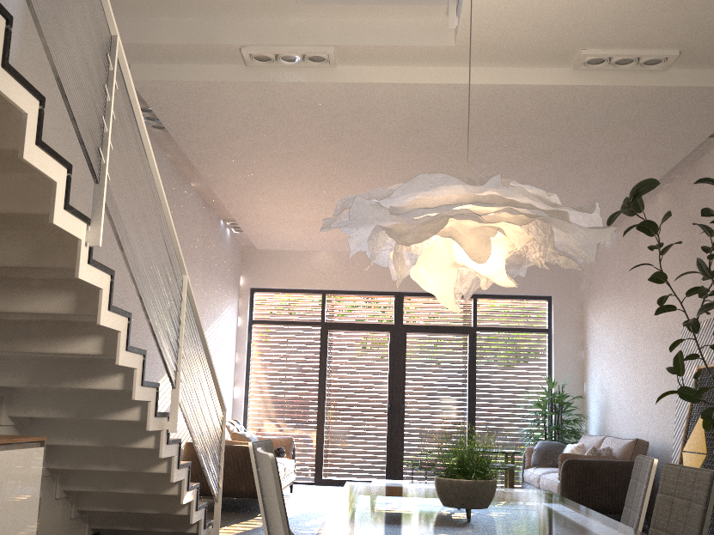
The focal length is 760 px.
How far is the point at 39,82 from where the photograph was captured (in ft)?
15.9

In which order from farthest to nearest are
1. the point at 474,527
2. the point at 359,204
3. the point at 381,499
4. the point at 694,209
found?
1. the point at 694,209
2. the point at 381,499
3. the point at 359,204
4. the point at 474,527

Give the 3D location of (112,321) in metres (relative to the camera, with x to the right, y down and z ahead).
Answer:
(-1.20, 0.27, 3.70)

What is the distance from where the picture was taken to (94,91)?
3302 millimetres

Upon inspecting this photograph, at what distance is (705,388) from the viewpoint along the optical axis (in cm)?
547

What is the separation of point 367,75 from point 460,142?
4.70 feet

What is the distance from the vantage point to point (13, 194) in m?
3.12

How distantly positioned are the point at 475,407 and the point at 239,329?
12.2ft

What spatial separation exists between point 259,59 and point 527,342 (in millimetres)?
7228

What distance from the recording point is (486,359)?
1137cm

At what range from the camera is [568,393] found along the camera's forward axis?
36.3 feet

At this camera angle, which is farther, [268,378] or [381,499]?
[268,378]

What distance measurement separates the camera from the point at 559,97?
18.7 ft

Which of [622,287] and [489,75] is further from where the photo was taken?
[622,287]

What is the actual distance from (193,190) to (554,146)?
410cm

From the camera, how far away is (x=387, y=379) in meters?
11.4

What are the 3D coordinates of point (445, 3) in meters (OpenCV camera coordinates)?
(0.58, -1.74, 5.12)

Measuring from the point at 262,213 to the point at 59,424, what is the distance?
490 centimetres

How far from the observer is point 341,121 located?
6296mm

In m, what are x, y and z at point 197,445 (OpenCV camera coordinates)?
(-1.11, 1.24, 5.22)

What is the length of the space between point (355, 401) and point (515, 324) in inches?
105

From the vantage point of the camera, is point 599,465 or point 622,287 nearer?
point 599,465

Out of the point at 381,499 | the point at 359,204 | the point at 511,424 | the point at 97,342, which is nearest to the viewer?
the point at 359,204
